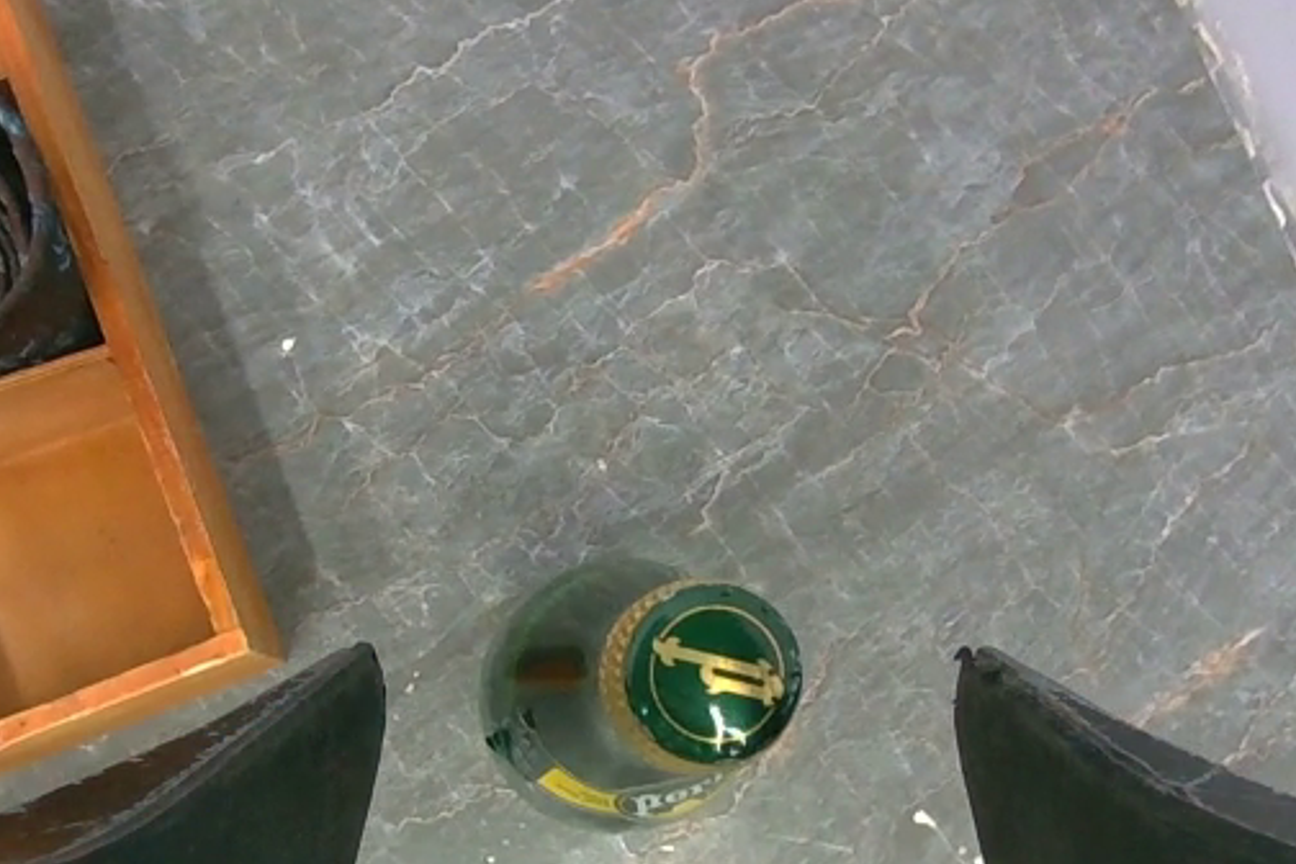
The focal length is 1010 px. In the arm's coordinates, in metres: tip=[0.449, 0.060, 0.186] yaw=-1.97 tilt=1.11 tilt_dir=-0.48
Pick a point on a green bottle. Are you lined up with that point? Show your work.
Green bottle: pixel (641, 680)
Spot straight below the gripper: (666, 682)
Error right in the image ≈ -0.006 m
Error up in the image ≈ -0.001 m
Image right, in the arm's axes = (cos(yaw), sin(yaw)) = (cos(-1.97), sin(-1.97)) = (-0.389, -0.921)
Image up, in the arm's axes = (-sin(yaw), cos(yaw)) = (0.921, -0.389)
Move = error right × image right + error up × image up = -0.006 × (-0.389, -0.921) + (-0.001) × (0.921, -0.389) = (0.001, 0.006) m
Target = tip + move = (0.449, 0.060) + (0.001, 0.006) = (0.450, 0.066) m
Distance to move = √(0.001² + 0.006²) = 0.006 m
Lined up (within 0.02 m)? 0.006 < 0.02, so yes
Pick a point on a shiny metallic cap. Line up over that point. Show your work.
Shiny metallic cap: pixel (698, 669)
Spot straight below the gripper: (666, 682)
Error right in the image ≈ 0.002 m
Error up in the image ≈ 0.000 m
Image right, in the arm's axes = (cos(yaw), sin(yaw)) = (cos(-1.97), sin(-1.97)) = (-0.389, -0.921)
Image up, in the arm's axes = (-sin(yaw), cos(yaw)) = (0.921, -0.389)
Move = error right × image right + error up × image up = 0.002 × (-0.389, -0.921) + 0.000 × (0.921, -0.389) = (-0.001, -0.002) m
Target = tip + move = (0.449, 0.060) + (-0.001, -0.002) = (0.448, 0.058) m
Distance to move = √((-0.001)² + (-0.002)²) = 0.002 m
Lined up before the move (within 0.02 m)? 0.002 < 0.02, so yes
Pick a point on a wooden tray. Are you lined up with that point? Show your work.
Wooden tray: pixel (57, 590)
Spot straight below the gripper: (666, 682)
Error right in the image ≈ -0.156 m
Error up in the image ≈ 0.041 m
Image right, in the arm's axes = (cos(yaw), sin(yaw)) = (cos(-1.97), sin(-1.97)) = (-0.389, -0.921)
Image up, in the arm's axes = (-sin(yaw), cos(yaw)) = (0.921, -0.389)
Move = error right × image right + error up × image up = -0.156 × (-0.389, -0.921) + 0.041 × (0.921, -0.389) = (0.098, 0.128) m
Target = tip + move = (0.449, 0.060) + (0.098, 0.128) = (0.547, 0.188) m
Distance to move = √(0.098² + 0.128²) = 0.161 m
Lined up (within 0.02 m)? 0.161 ≥ 0.02, so no
